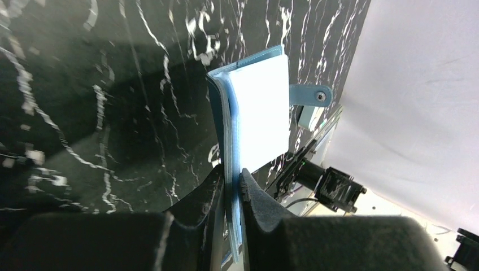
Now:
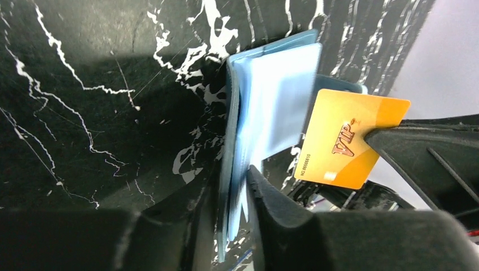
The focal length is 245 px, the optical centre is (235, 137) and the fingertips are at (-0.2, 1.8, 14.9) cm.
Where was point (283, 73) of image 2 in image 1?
[260, 82]
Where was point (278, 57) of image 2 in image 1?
[251, 69]
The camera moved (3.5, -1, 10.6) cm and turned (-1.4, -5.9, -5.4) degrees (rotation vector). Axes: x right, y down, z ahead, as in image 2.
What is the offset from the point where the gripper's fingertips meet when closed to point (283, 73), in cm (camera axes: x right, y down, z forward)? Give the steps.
In image 1: (260, 82)
Lens distortion: small
Without the rotation = (260, 82) rotated by (1.4, 5.9, 5.4) degrees = (292, 79)
Disparity in x = 292 - 283 = 9 px, too small to triangulate
Estimated depth ≈ 16.8 cm
Right of the camera = (x - centre x) * depth / focal length = (283 - 235) * 16.8 / 245 = 3.3 cm
Down from the camera = (y - centre y) * depth / focal length = (73 - 137) * 16.8 / 245 = -4.4 cm
From the fingertips = (right, down, depth) - fingertips = (3.3, -4.4, 16.8) - (-0.2, 1.8, 14.9) = (3.5, -6.2, 1.9) cm
Between the fingers? no
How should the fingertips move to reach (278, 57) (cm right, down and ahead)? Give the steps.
In image 1: (251, 69)
Lens distortion: small
Without the rotation = (251, 69) rotated by (1.4, 5.9, 5.4) degrees = (284, 65)
Disparity in y = 65 - 57 = 8 px, too small to triangulate
Estimated depth ≈ 15.7 cm
Right of the camera = (x - centre x) * depth / focal length = (278 - 235) * 15.7 / 245 = 2.8 cm
Down from the camera = (y - centre y) * depth / focal length = (57 - 137) * 15.7 / 245 = -5.1 cm
From the fingertips = (right, down, depth) - fingertips = (2.8, -5.1, 15.7) - (-0.2, 1.8, 14.9) = (3.0, -6.9, 0.8) cm
Between the fingers? no
